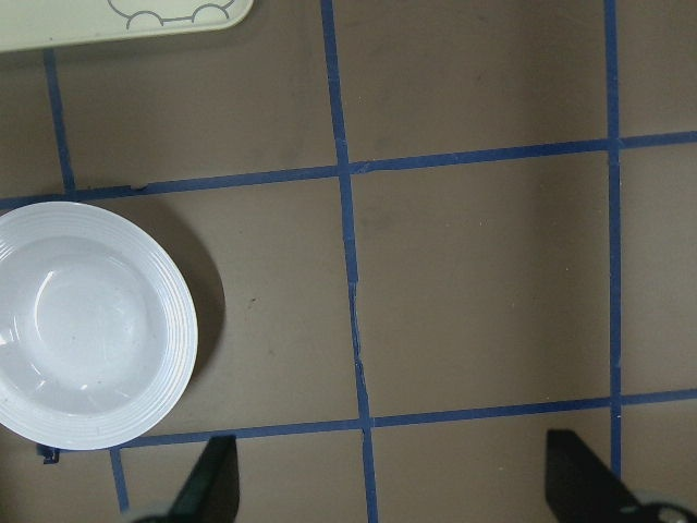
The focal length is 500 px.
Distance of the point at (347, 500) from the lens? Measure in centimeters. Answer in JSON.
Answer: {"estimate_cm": 49.8}
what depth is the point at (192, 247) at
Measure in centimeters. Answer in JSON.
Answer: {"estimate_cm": 45.9}
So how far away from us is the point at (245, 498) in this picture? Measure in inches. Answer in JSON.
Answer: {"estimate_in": 19.6}
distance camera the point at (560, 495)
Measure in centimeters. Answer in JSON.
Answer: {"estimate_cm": 13.7}
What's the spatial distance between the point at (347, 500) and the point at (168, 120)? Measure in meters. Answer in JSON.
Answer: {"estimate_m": 0.397}
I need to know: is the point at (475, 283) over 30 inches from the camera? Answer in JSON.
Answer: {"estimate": false}
